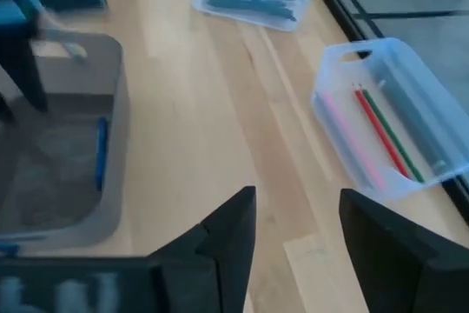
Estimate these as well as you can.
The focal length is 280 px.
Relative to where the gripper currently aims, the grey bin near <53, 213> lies twenty-one centimetres to the left and nine centimetres down.
